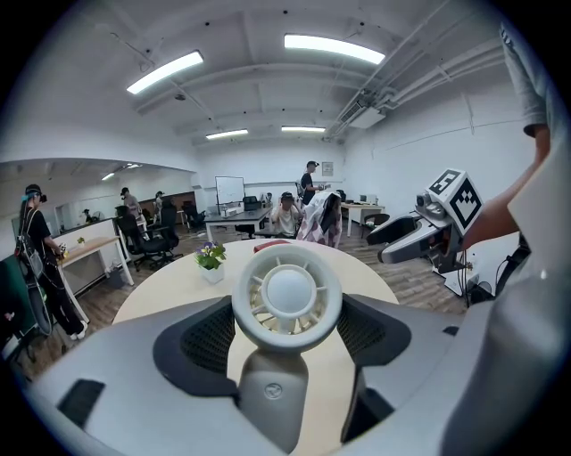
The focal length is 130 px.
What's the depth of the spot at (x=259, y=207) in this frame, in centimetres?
297.0

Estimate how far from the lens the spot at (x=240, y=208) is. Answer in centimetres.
244.1

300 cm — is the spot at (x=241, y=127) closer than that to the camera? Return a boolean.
False

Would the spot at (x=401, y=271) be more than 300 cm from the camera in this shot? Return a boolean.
False

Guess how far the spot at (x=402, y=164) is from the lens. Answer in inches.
84.6

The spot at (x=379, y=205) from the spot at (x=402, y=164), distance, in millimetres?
1166

